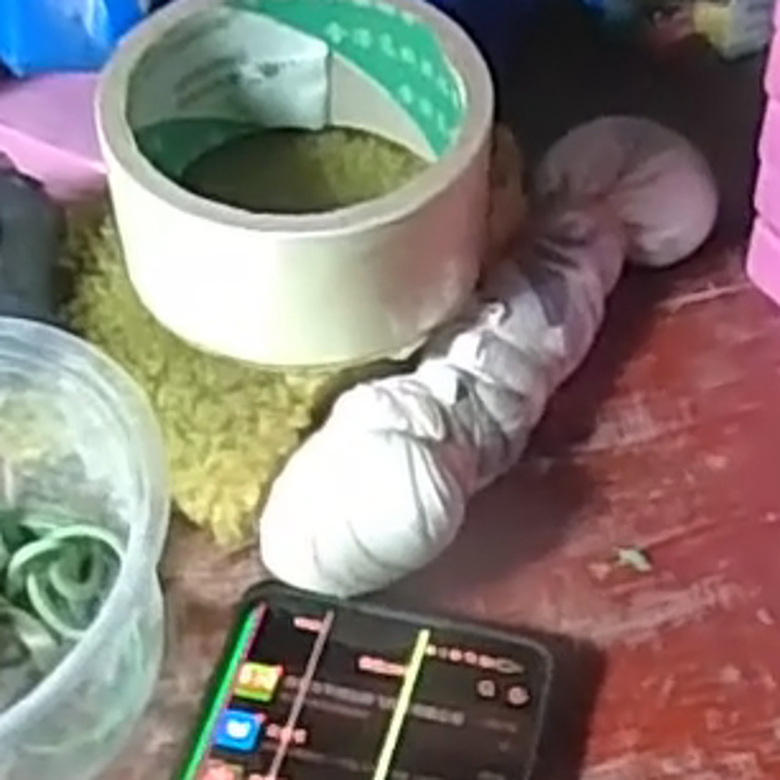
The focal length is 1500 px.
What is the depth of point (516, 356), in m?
0.35
